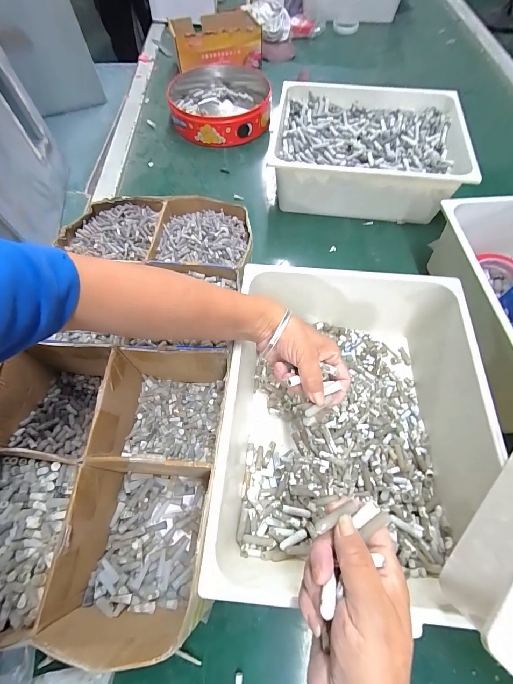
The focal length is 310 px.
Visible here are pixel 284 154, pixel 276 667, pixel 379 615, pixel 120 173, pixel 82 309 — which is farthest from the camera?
pixel 120 173

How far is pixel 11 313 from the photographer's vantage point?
201mm

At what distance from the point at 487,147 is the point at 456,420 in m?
0.927

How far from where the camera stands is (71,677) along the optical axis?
1.008ft

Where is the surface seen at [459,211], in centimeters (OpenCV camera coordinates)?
(30.8, -19.8, 46.3)

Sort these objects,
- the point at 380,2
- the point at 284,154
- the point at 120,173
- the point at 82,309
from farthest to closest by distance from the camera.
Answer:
the point at 380,2
the point at 120,173
the point at 284,154
the point at 82,309

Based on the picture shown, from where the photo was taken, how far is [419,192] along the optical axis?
532 millimetres

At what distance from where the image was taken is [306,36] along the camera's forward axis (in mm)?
886

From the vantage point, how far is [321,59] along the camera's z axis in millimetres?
880

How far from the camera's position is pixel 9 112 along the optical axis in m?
0.490

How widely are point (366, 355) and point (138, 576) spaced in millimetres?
397

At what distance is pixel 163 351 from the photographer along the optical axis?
35.0 centimetres

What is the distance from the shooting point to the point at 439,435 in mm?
400

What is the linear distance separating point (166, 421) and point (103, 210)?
33.8 cm

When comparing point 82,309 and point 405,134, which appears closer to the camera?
point 82,309

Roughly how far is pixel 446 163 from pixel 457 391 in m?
0.428

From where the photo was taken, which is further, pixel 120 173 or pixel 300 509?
pixel 120 173

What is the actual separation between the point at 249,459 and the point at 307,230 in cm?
43.7

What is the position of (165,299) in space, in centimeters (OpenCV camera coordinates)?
(-8.1, -3.8, 27.3)

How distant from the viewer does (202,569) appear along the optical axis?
0.861ft

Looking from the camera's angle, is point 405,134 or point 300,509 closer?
point 300,509

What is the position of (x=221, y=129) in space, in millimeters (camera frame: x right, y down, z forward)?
(-79, -476, 683)

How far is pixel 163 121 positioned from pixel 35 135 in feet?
1.015
